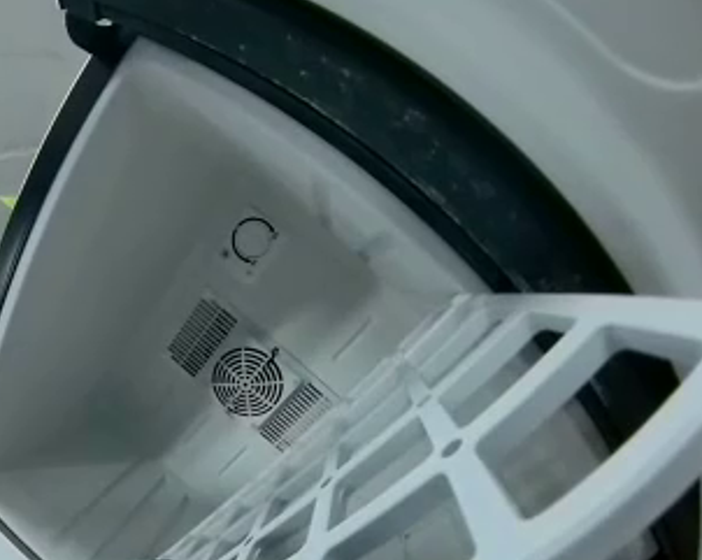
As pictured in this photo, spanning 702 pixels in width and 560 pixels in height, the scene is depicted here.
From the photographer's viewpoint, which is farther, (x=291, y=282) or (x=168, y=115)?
(x=291, y=282)

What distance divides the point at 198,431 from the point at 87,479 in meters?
0.146

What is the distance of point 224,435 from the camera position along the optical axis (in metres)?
0.365

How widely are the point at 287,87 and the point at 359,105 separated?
0.076ft

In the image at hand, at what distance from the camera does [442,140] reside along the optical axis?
97 millimetres

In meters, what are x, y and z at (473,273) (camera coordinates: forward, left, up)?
(0.161, -0.052, 0.004)

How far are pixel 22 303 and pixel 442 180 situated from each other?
233 millimetres

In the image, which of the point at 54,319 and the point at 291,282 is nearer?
the point at 54,319

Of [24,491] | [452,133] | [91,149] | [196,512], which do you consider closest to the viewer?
[452,133]

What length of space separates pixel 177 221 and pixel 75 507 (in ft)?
1.001

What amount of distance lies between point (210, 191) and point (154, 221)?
0.076 m

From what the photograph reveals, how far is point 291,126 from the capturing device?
0.521ft

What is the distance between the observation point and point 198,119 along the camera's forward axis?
0.201 meters

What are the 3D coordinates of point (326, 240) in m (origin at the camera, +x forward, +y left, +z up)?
(0.360, 0.023, 0.039)

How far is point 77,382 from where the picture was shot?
11.08 inches

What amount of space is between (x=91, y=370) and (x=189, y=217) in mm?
195

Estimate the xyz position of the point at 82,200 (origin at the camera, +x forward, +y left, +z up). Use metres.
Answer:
(0.173, 0.149, 0.057)

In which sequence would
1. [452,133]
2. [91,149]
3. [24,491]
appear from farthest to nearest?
[24,491] > [91,149] > [452,133]

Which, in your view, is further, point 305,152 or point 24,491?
point 24,491

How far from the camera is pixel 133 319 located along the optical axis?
33.3 centimetres

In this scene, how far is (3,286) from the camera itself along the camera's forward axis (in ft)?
0.497

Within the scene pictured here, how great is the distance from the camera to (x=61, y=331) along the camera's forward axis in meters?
0.216

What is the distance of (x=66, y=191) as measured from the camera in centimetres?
15.7
